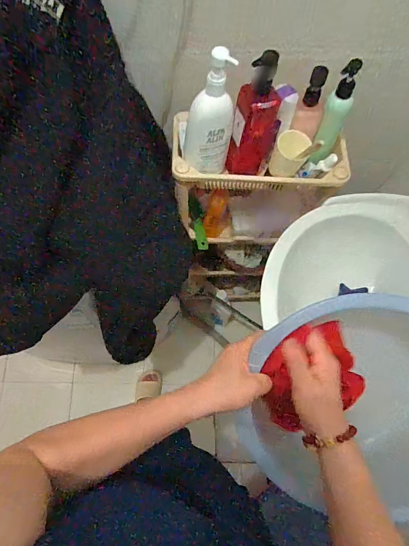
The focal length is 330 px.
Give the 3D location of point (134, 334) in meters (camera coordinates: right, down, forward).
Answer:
(-0.213, 0.192, 0.940)

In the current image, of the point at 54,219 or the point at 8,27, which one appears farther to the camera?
the point at 54,219

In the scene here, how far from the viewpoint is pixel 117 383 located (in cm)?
146.4

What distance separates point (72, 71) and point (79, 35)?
0.06 m

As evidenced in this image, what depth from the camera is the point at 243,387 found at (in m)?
0.36

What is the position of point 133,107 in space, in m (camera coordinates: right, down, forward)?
(-0.167, -0.360, 0.801)

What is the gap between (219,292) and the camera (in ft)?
4.13

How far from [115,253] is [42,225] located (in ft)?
0.65

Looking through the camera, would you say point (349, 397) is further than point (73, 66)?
No

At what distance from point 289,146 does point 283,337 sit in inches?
19.52

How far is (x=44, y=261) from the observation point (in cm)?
74.2

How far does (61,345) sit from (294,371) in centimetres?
119.1

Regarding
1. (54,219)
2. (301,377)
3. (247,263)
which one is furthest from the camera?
(247,263)

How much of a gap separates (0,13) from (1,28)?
19 mm

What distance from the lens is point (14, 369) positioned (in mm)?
1236

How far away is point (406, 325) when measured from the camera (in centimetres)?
45.1

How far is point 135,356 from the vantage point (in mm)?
938

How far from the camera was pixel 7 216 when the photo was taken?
675 millimetres

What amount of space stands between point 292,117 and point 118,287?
56.5cm

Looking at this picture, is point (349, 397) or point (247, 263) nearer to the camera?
point (349, 397)

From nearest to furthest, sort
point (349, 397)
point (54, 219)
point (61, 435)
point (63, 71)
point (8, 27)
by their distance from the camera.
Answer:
point (61, 435) < point (349, 397) < point (8, 27) < point (63, 71) < point (54, 219)

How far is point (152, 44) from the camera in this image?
740 mm

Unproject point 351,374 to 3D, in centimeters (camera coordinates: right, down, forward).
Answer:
(21.0, 15.2, 47.3)
